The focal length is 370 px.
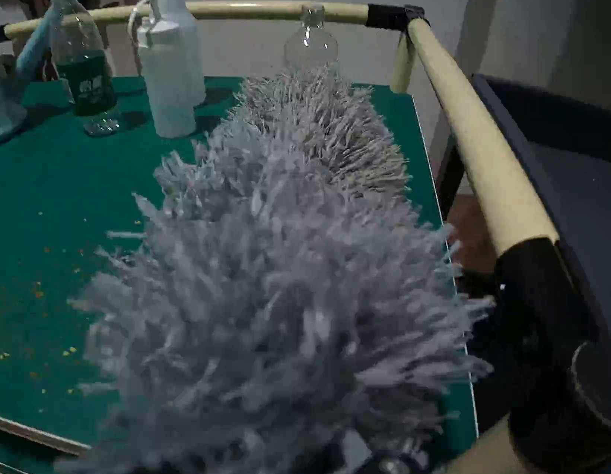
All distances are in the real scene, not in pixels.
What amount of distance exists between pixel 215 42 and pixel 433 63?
1.42 m

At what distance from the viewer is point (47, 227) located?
0.31 metres

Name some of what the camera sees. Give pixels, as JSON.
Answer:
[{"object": "grey duster", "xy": [282, 280]}, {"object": "clear bottle", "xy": [310, 40]}]

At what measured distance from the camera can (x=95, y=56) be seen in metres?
0.40

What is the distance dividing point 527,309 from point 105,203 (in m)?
0.36

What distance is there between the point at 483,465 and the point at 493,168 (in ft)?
0.45

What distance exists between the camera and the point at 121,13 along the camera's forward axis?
539 mm

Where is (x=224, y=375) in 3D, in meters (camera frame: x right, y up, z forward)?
(-0.017, -0.029, 0.072)

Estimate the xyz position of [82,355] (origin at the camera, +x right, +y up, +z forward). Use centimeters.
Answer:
(-14.8, -7.7, 21.5)

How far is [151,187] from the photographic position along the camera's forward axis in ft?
1.20

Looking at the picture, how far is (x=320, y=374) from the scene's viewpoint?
0.247ft

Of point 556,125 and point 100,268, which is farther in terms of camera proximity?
point 556,125

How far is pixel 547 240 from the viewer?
0.14 meters

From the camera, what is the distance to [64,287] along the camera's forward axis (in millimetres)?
258

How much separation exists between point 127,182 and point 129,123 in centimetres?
15.5

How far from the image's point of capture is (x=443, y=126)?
5.201 ft

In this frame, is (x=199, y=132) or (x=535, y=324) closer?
(x=535, y=324)

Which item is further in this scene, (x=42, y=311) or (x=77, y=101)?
(x=77, y=101)
